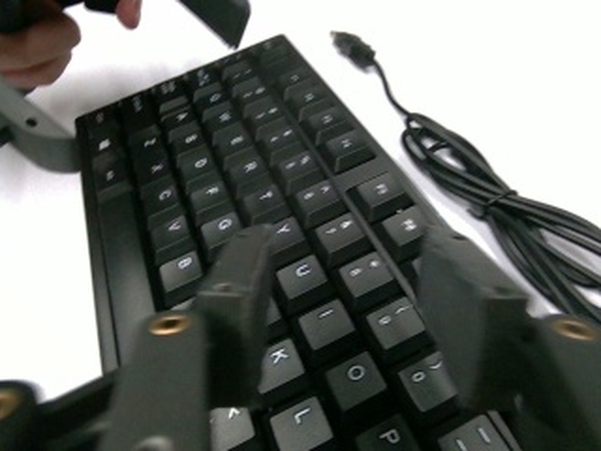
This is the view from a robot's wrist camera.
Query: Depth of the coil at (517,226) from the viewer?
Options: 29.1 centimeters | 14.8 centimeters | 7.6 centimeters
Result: 14.8 centimeters
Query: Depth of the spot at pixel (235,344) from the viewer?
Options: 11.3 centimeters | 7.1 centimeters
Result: 7.1 centimeters
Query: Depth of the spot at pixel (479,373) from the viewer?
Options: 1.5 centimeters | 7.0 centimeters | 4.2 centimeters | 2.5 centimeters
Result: 7.0 centimeters
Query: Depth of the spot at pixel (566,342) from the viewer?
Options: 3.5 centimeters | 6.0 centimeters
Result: 6.0 centimeters
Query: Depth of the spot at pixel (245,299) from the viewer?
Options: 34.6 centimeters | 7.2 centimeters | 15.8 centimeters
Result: 7.2 centimeters
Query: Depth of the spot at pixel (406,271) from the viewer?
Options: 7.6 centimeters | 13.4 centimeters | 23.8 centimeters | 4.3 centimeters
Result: 13.4 centimeters
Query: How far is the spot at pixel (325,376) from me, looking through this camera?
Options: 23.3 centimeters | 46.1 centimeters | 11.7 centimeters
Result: 11.7 centimeters
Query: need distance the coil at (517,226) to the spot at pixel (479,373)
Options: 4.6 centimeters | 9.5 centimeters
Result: 9.5 centimeters
